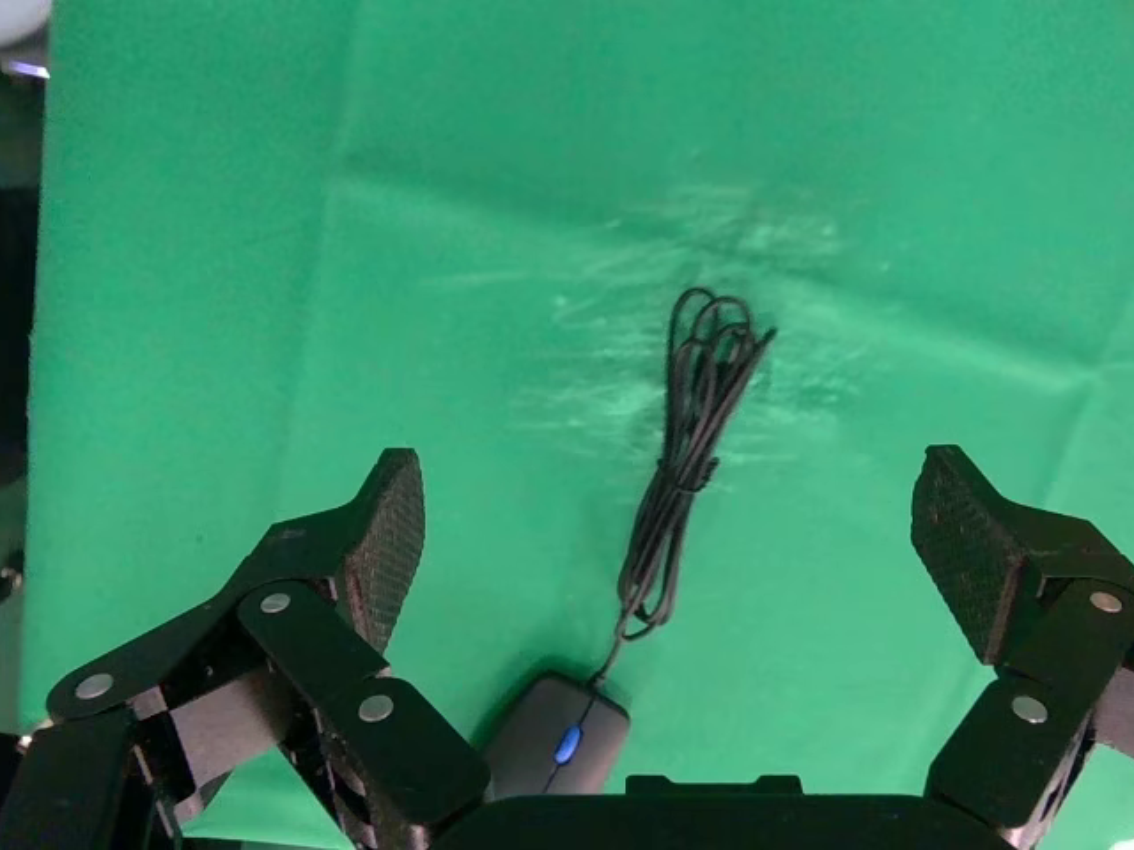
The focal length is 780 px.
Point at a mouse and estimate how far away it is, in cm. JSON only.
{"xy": [553, 748], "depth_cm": 33.8}
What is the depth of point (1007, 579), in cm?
11.4
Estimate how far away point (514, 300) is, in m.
0.298
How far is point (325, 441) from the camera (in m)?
0.304
